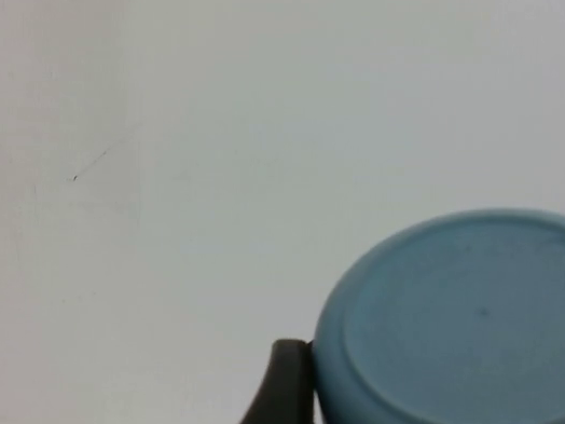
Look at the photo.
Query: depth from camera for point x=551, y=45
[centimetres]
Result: Relative to the camera, point x=551, y=45 sits at a depth of 49 centimetres.
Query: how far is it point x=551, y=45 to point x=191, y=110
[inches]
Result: A string stretched from point x=551, y=45 to point x=191, y=110 would measure 11 inches.
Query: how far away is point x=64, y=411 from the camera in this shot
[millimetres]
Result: Point x=64, y=411 sits 580 millimetres from the camera.
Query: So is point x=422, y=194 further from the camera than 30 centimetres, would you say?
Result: Yes.
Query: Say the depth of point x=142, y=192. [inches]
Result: From where the picture was taken, point x=142, y=192 is about 21 inches away.
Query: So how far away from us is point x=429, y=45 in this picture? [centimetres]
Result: Point x=429, y=45 has a depth from the camera of 50 centimetres.
